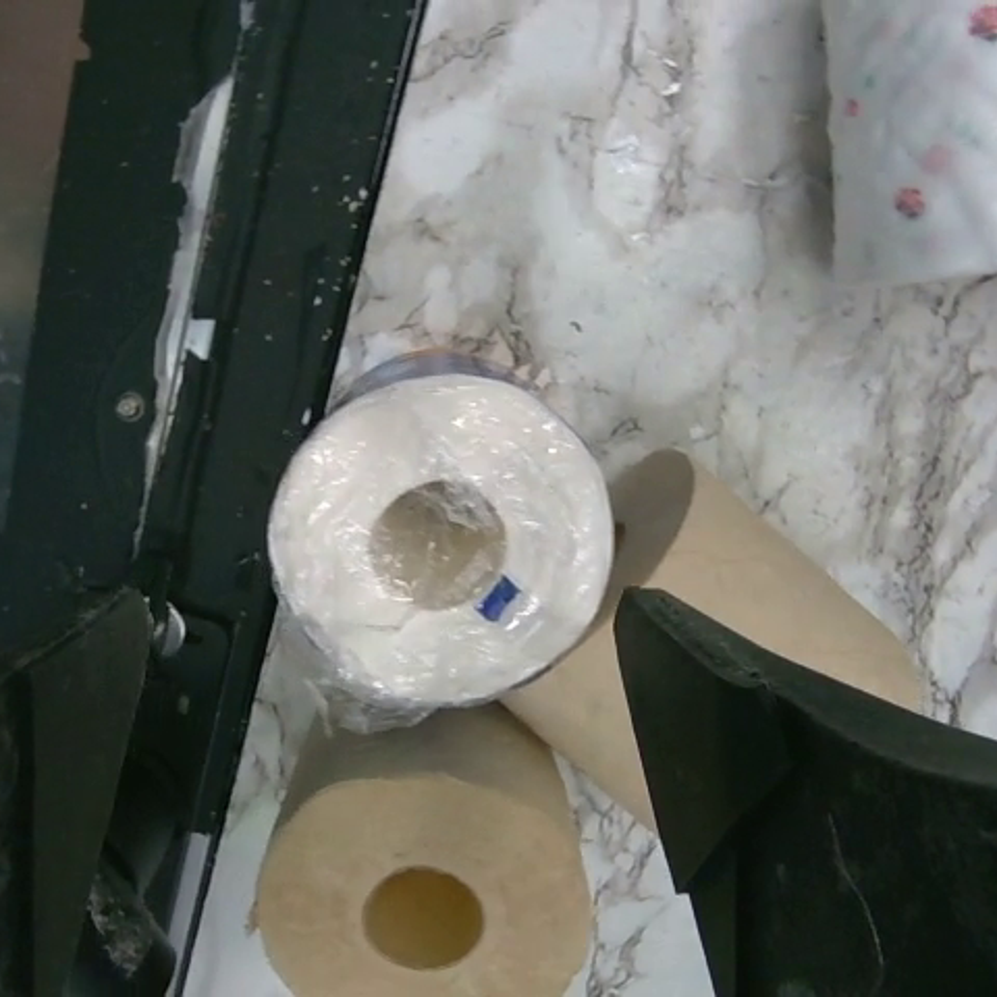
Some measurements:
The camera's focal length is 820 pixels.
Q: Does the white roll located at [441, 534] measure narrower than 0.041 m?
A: nope
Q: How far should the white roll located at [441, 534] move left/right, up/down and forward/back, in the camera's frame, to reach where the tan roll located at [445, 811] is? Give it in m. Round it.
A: right by 0.00, then down by 0.09, then forward by 0.02
